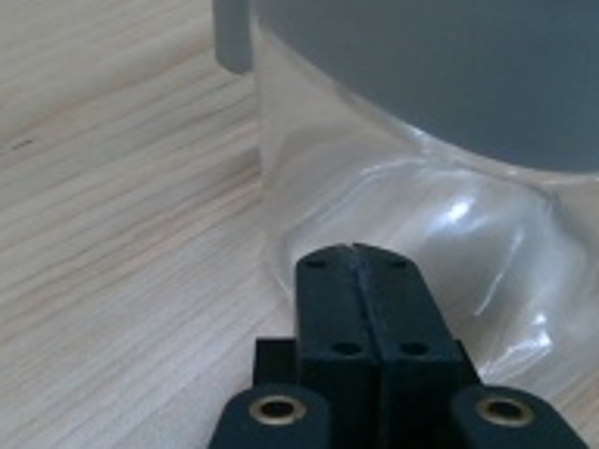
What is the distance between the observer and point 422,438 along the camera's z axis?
0.270 ft

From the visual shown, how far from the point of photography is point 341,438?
8.3 centimetres

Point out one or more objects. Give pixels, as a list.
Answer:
- jar [435,210]

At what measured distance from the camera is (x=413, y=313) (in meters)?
0.094

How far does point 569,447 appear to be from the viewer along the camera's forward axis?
0.067 meters

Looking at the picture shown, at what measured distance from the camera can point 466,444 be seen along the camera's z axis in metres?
0.068

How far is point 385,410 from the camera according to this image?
0.082 meters

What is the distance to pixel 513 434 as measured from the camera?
0.069 meters
